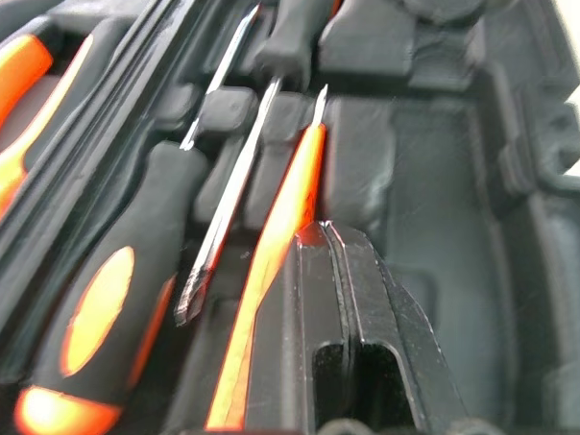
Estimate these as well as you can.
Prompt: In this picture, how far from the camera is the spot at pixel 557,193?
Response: It's 9.6 cm away.

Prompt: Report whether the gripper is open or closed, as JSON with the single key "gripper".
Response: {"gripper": "closed"}

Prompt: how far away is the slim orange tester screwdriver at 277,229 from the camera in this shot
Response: The slim orange tester screwdriver at 277,229 sits about 9.9 cm away.

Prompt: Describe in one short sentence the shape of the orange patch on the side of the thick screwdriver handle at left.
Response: The orange patch is an elongated oval.

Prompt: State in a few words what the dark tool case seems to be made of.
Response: Molded black plastic

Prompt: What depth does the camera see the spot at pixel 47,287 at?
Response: Around 9.7 cm.

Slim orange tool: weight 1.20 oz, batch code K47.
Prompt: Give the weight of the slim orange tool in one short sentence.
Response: The slim orange tool weighs 1.20 oz.

